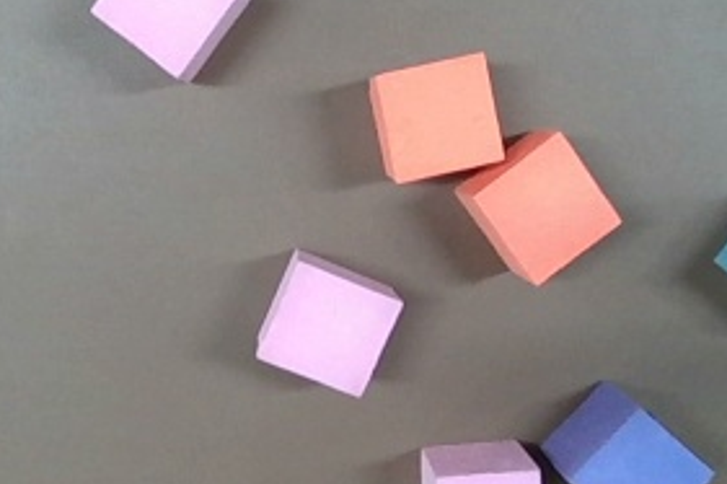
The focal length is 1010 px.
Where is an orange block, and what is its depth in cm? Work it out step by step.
Location: (542, 208)
Edges: (505, 159), (577, 255)
Apparent span = sqrt((577 - 505)^2 + (255 - 159)^2) = 120 px
True span: about 6.6 cm
Distance from the camera = focal length * true span / apparent span = 1010 * 6.6 / 120 = 55.5 cm
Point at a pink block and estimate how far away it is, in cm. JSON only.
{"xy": [172, 1], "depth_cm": 53.3}
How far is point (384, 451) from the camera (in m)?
0.626
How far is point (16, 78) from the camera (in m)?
0.596
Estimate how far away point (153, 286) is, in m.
0.612
